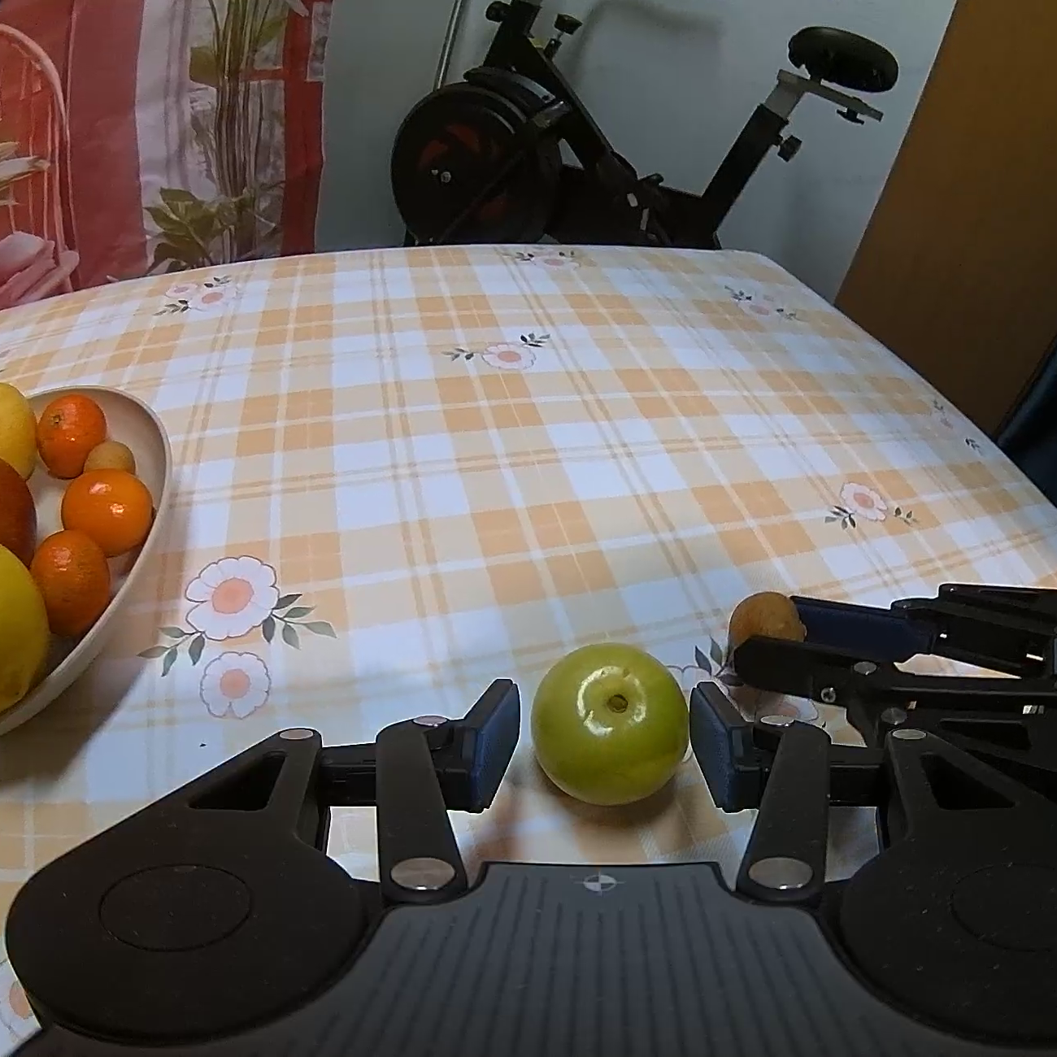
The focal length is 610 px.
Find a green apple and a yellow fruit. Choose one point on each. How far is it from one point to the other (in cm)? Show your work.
Green apple: at (611, 736), depth: about 15.0 cm
Yellow fruit: at (110, 456), depth: about 19.7 cm
Gap in the image plane: about 23.1 cm
Depth gap = 19.7 - 15.0 = 4.7 cm
Distance = sqrt(gap in the image plane^2 + depth gap^2) = sqrt(23.1^2 + 4.7^2) = 23.6 cm
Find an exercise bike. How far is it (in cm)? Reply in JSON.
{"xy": [480, 170], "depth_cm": 115.5}
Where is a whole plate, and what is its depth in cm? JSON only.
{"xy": [132, 424], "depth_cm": 22.0}
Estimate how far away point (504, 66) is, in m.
1.00
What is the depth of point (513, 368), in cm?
33.7
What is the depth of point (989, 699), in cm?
14.1
